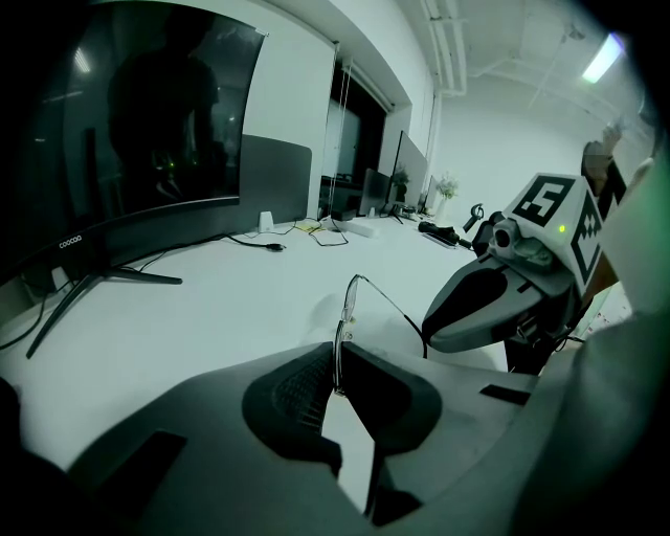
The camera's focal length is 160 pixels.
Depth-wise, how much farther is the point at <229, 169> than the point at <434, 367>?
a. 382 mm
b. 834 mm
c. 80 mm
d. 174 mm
d. 174 mm
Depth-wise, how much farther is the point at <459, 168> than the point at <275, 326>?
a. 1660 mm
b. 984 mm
a. 1660 mm
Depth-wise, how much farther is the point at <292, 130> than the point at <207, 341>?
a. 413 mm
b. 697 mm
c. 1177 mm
a. 413 mm
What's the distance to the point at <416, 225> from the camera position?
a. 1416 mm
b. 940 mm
b. 940 mm
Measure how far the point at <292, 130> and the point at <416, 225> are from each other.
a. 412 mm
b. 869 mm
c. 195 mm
b. 869 mm
